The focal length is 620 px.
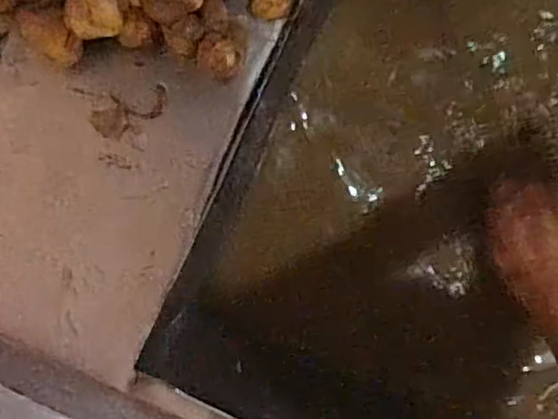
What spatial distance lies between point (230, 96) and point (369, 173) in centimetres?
22.3

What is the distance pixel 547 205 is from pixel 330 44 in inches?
8.19

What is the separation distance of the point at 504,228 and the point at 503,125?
7.9 cm

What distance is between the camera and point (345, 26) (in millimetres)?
483

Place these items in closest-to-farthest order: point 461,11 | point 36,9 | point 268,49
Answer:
point 36,9
point 268,49
point 461,11

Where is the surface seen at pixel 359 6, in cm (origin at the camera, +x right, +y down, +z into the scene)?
(6.2, -15.7, 48.1)

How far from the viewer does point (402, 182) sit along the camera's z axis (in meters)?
0.497

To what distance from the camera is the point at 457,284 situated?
492mm

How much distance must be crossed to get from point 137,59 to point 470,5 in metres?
0.291

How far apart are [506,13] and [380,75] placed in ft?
0.341

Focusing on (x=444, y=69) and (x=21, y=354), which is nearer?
(x=21, y=354)

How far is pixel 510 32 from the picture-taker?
48.0 centimetres

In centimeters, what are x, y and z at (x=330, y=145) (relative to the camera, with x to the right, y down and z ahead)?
(4.1, -5.0, 49.1)

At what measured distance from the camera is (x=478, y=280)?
49.0cm

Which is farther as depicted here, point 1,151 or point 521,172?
point 521,172

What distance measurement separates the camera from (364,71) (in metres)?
0.487

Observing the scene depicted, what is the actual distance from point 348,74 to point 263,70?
0.199 meters

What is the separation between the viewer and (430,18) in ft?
1.573

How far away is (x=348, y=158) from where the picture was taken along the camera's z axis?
0.495 metres

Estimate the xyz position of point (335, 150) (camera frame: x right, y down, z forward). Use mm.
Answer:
(45, -47, 492)

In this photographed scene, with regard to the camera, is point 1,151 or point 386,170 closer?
point 1,151

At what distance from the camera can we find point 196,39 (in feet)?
0.924

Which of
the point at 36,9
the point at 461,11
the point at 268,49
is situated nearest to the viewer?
the point at 36,9
